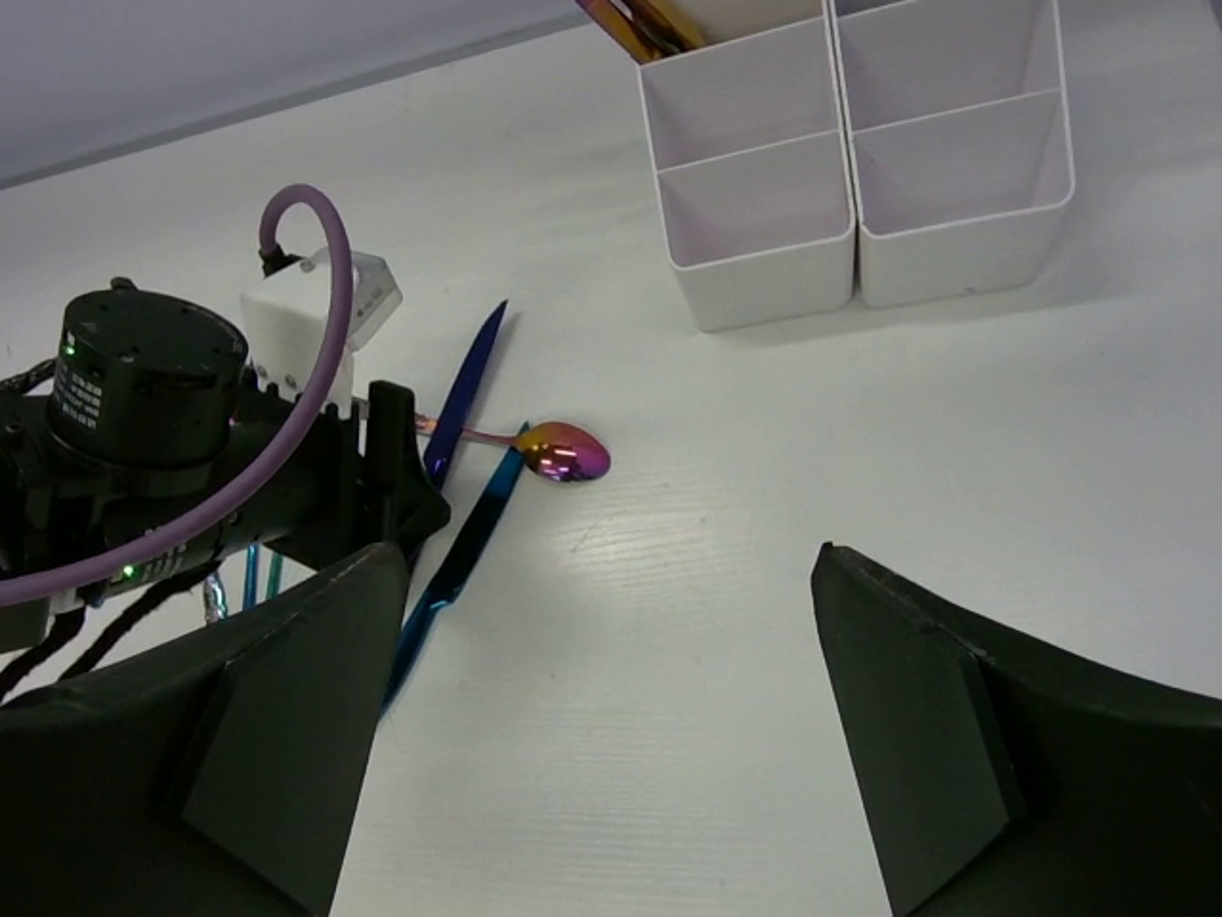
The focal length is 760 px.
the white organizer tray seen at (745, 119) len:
5.7 in
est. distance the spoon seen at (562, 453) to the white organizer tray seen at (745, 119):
8.3 in
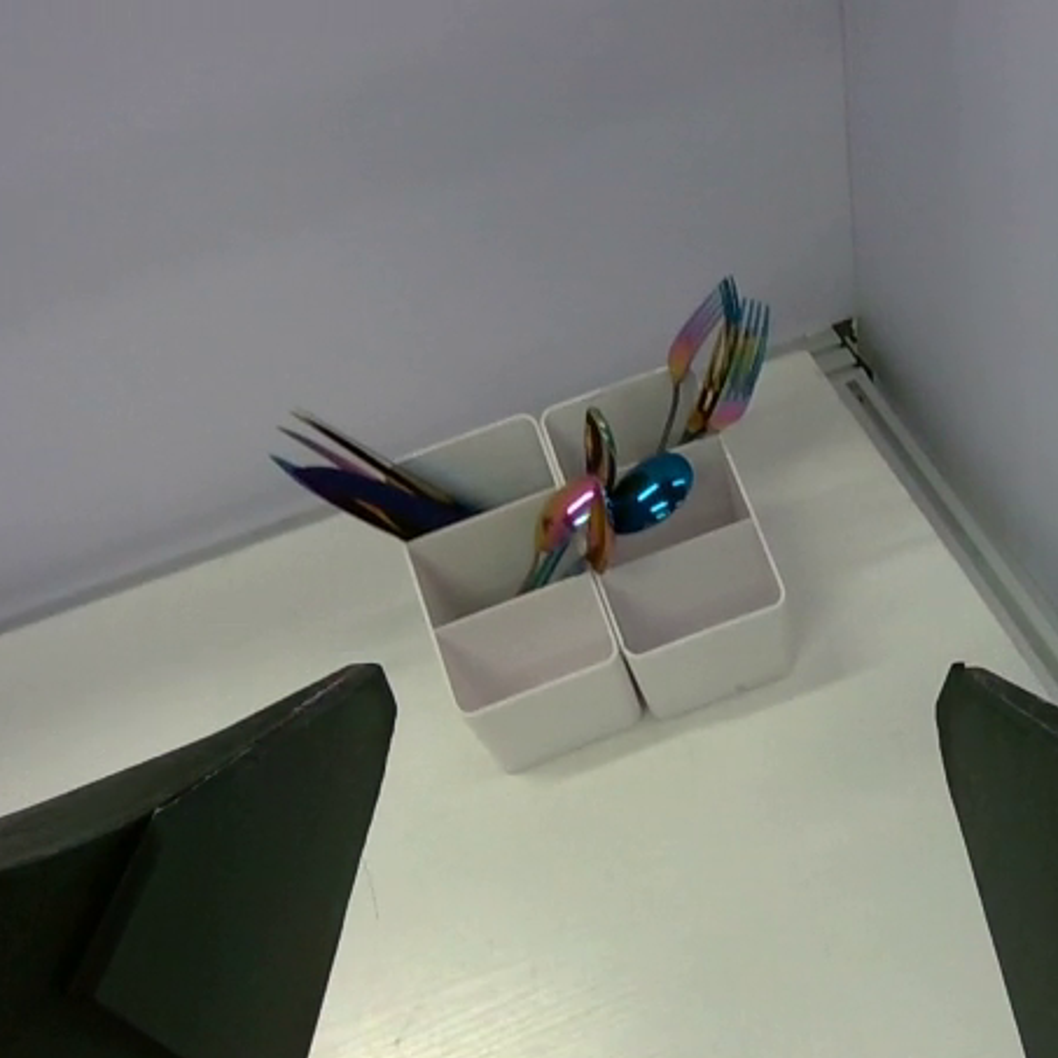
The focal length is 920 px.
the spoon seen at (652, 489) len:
1.9 in
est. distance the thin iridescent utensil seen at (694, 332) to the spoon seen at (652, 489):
4.0 in
